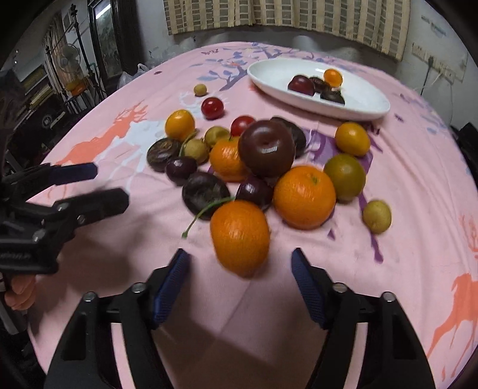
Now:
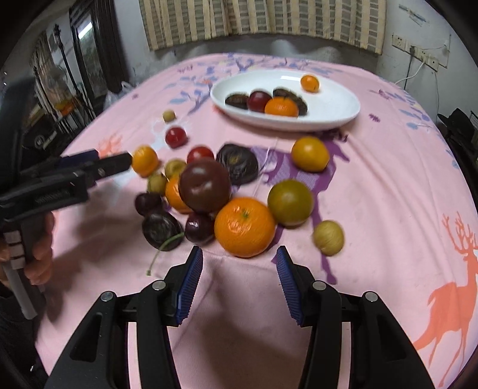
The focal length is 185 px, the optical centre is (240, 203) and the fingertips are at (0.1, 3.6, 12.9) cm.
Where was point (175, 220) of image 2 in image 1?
[224, 185]
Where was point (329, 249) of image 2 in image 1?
[378, 226]
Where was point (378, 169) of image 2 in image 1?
[408, 163]
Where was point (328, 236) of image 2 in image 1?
[379, 213]
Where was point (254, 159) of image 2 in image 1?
[303, 135]
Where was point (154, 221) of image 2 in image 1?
[201, 184]
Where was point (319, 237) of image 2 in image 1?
[371, 213]
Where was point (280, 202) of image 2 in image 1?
[339, 175]
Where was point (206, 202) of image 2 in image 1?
[271, 164]
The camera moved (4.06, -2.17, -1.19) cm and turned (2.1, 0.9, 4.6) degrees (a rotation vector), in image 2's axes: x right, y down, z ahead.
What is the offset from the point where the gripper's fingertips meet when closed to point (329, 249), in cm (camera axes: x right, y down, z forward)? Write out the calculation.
In image 1: (378, 226)
Lens distortion: too large to triangulate
Depth ≈ 12.7 cm
Right of the camera ≈ 6.8 cm
Down from the camera ≈ 3.5 cm
Offset = (right, down, depth) − fingertips = (6.8, 3.5, 12.7) − (0.1, 3.6, 12.9) = (6.7, -0.1, -0.2) cm
Between the fingers? no
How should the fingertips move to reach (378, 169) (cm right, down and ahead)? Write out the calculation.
In image 1: (408, 163)
Lens distortion: too large to triangulate
Depth ≈ 16.9 cm
Right of the camera ≈ 16.2 cm
Down from the camera ≈ -4.0 cm
Offset = (right, down, depth) − fingertips = (16.2, -4.0, 16.9) − (0.1, 3.6, 12.9) = (16.1, -7.6, 4.0) cm
Between the fingers? no
